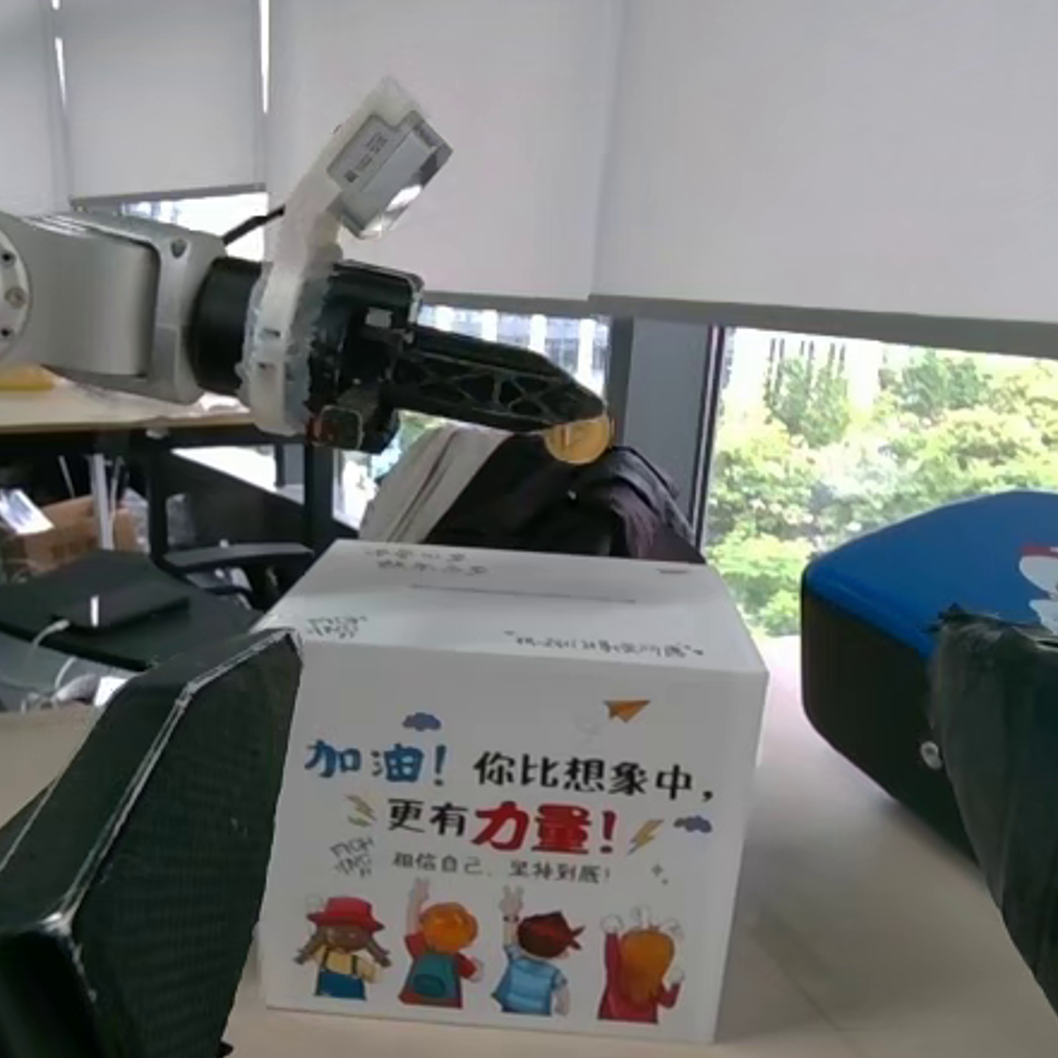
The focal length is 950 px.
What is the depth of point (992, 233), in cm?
77.6
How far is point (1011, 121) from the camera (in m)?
0.759
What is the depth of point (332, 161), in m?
0.308
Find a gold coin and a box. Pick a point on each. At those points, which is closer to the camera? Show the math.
Gold coin: pixel (579, 442), depth ~ 38.4 cm
Box: pixel (521, 756), depth ~ 30.8 cm
Depths: 30.8 < 38.4
Answer: box
